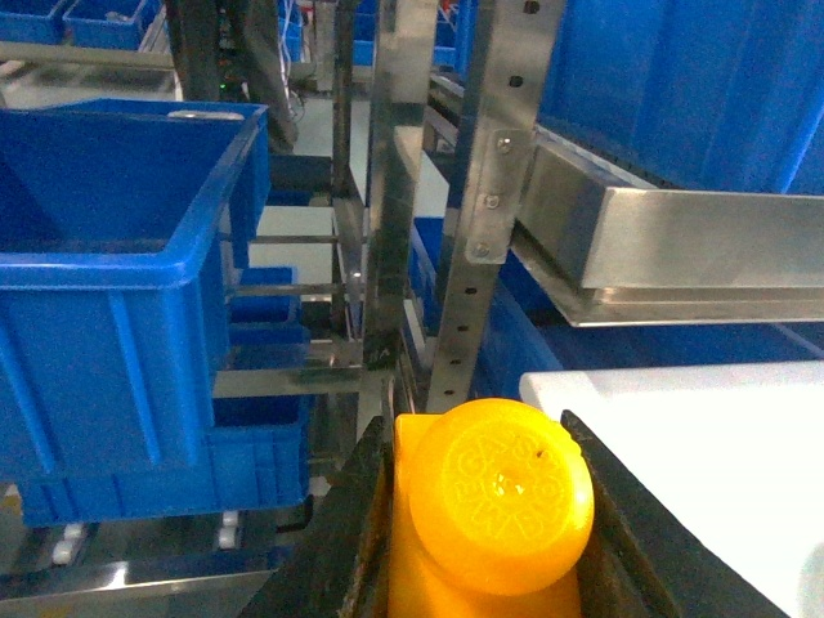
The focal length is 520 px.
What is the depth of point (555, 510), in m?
0.07
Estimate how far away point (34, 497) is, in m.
0.73
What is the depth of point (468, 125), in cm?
42.2
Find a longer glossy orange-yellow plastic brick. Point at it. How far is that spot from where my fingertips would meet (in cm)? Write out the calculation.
Where the fingertips would meet: pixel (469, 439), depth ≈ 10.0 cm
Longer glossy orange-yellow plastic brick: pixel (497, 510), depth ≈ 6.8 cm
Forward = object depth - fingertip depth = 6.8 - 10.0 = -3.2 cm
Right of the fingertips ≈ 0.1 cm
Down from the fingertips ≈ 0.2 cm
Distance = sqrt(forward^2 + right^2 + down^2) = sqrt((-3.2)^2 + 0.1^2 + 0.2^2) = 3.2 cm
